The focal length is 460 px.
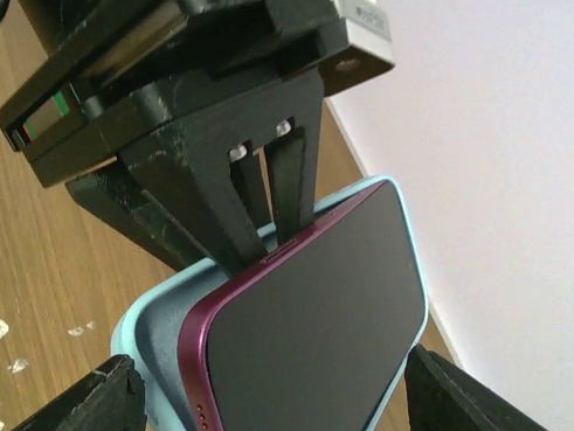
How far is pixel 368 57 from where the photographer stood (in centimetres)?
17.3

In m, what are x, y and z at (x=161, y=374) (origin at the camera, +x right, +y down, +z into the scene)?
(-0.030, 0.038, 0.108)

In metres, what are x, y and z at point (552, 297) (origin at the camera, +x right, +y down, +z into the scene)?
(0.267, 0.082, 0.463)

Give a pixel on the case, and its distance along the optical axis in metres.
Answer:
[146,349], 0.107 metres

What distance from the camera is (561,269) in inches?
17.88

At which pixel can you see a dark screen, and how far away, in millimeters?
[318, 335], 132 millimeters

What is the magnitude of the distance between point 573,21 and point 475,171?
0.534ft

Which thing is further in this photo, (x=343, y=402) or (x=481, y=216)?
(x=481, y=216)

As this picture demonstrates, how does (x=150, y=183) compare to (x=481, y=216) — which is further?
(x=481, y=216)

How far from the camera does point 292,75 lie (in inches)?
5.13

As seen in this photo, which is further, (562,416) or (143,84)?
(562,416)

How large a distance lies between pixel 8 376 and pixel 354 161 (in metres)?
0.442

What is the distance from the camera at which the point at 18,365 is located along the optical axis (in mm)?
271

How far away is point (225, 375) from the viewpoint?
0.317 feet

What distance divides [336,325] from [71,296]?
0.235m

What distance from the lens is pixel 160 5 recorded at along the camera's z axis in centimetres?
8.6

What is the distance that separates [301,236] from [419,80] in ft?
1.522

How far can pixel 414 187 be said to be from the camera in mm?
565

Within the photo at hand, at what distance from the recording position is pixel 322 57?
4.88 inches
